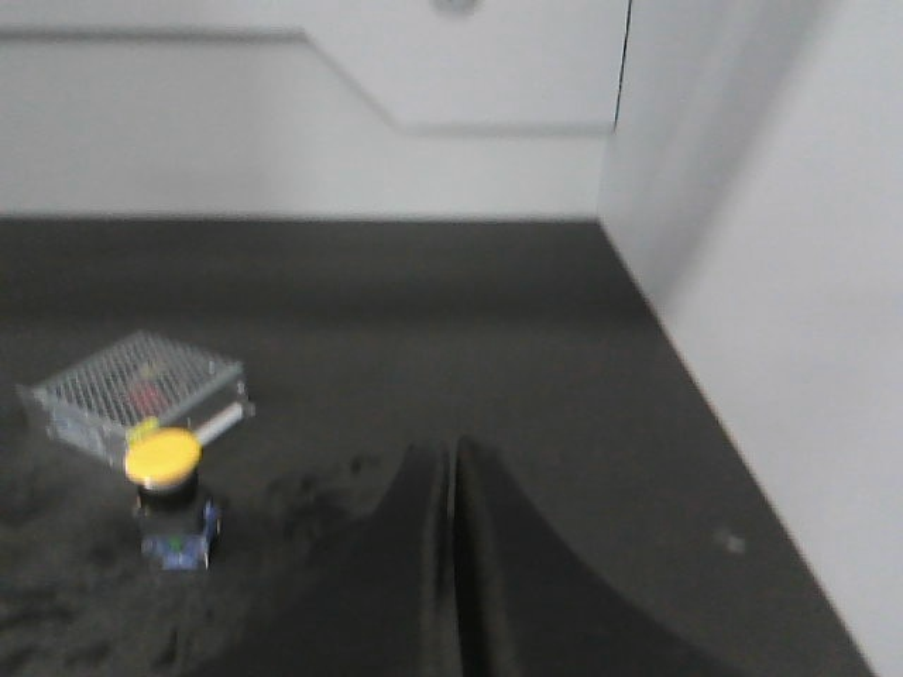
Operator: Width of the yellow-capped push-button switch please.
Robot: 3.8 centimeters.
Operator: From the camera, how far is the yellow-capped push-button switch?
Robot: 37.9 centimeters.
